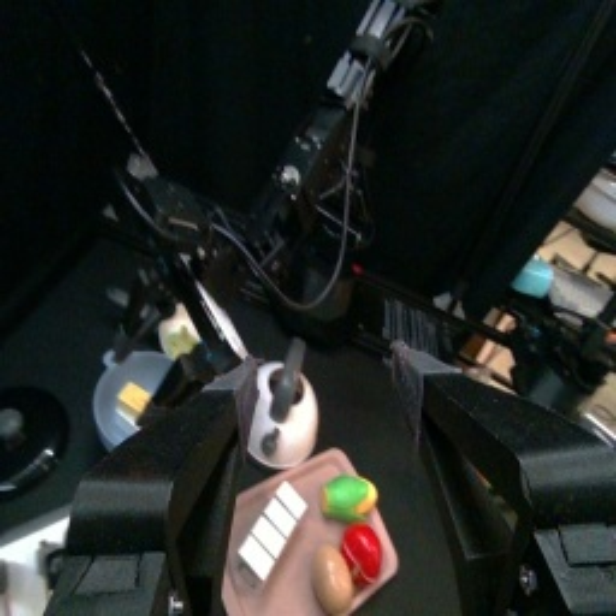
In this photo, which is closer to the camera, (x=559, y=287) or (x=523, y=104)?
(x=523, y=104)

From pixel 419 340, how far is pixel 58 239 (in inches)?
27.16

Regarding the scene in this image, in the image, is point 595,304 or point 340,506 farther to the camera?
point 595,304

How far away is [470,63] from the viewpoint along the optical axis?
0.655 meters

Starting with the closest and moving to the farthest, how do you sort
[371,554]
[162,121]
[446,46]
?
[371,554] → [446,46] → [162,121]

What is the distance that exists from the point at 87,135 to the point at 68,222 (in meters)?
0.120

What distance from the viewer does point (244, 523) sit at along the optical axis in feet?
1.536

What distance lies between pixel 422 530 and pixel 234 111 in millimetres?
674

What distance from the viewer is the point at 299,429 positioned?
51.3cm

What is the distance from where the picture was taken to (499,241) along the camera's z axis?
78.5 centimetres

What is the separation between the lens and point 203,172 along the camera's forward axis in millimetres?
849

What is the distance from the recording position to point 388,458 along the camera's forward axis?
58.7 centimetres

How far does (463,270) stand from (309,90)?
1.427 ft

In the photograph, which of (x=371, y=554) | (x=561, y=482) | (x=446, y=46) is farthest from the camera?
(x=446, y=46)

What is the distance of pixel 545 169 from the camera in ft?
2.321

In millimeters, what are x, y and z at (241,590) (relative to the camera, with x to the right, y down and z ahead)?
(-74, 233, 416)

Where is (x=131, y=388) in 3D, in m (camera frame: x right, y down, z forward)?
(-0.239, 0.078, 0.506)

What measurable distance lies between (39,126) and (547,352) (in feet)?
3.041

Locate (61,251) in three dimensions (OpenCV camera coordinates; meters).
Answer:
(-0.422, -0.076, 0.638)

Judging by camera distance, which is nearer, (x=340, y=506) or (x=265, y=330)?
(x=340, y=506)

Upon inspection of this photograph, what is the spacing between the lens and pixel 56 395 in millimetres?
499

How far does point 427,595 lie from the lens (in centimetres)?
47.4

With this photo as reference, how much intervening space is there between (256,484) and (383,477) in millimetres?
192
